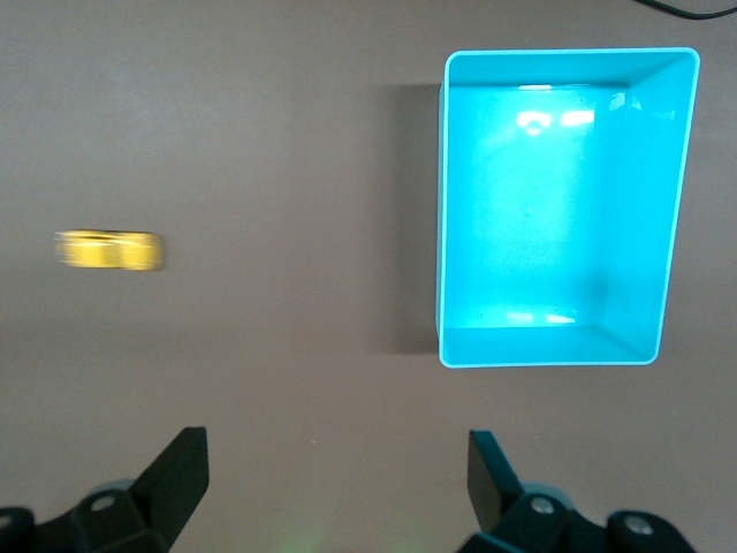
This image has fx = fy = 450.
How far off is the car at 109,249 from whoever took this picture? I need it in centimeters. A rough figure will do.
Close to 55 cm.
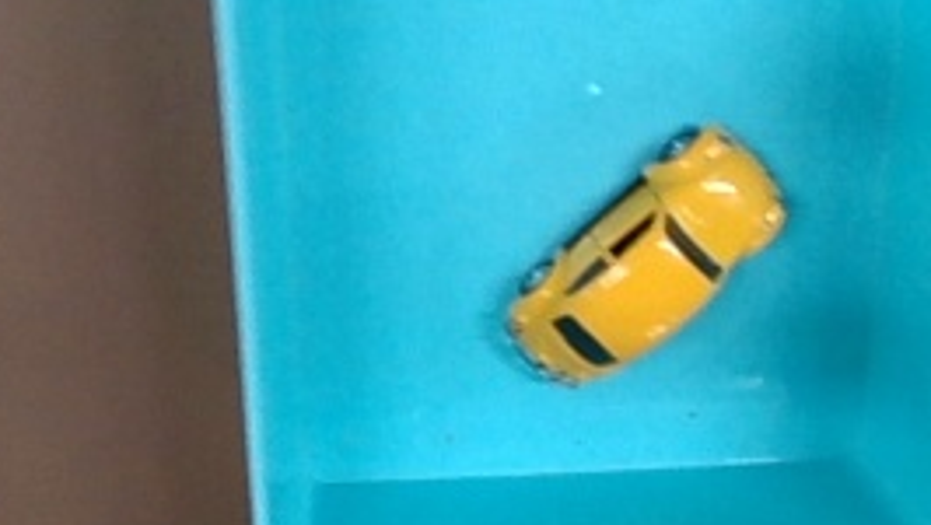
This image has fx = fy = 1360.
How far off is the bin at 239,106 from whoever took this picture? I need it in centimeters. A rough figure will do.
Close to 38 cm.
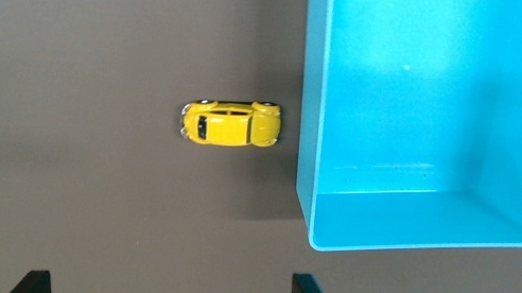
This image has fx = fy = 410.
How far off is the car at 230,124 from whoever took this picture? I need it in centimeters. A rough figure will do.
Close to 43 cm.
